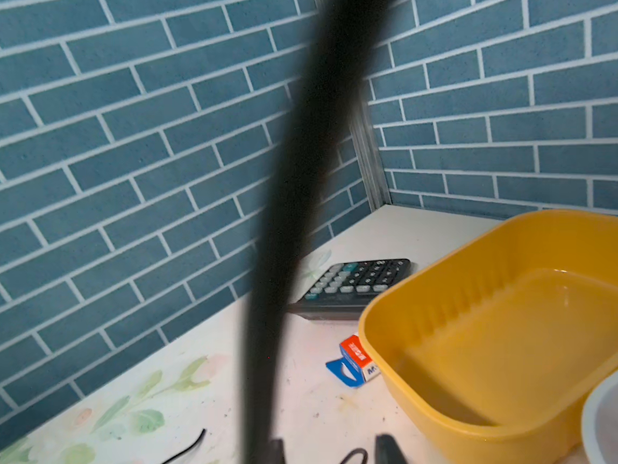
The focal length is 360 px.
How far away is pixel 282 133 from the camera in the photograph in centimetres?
63.4

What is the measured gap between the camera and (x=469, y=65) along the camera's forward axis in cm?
48.8

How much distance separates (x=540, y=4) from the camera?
392 millimetres

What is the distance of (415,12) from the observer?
52.1 centimetres

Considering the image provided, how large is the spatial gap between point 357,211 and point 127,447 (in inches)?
20.82

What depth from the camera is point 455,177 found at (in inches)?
23.11

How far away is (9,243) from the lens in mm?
464

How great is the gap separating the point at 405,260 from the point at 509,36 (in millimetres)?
280

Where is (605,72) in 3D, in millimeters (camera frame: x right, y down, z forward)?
(308, -154, 367)

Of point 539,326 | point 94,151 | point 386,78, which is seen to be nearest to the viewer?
point 539,326

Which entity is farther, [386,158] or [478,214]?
[386,158]

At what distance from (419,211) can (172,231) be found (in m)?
0.40

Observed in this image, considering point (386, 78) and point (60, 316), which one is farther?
point (386, 78)

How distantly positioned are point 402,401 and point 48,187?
1.578 ft

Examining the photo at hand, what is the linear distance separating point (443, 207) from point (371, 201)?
0.520 ft

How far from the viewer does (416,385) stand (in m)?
0.30

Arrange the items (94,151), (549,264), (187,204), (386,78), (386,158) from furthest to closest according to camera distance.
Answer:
(386,158)
(386,78)
(187,204)
(94,151)
(549,264)

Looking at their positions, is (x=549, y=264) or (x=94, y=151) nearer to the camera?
(x=549, y=264)

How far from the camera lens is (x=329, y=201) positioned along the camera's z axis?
2.309 feet

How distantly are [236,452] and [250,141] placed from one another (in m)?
0.43

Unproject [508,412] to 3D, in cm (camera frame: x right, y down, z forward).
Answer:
(14.7, 12.4, 25.5)

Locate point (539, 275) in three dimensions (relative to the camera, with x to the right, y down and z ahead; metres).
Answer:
(0.238, 0.042, 0.361)

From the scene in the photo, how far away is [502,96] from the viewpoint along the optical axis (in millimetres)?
466
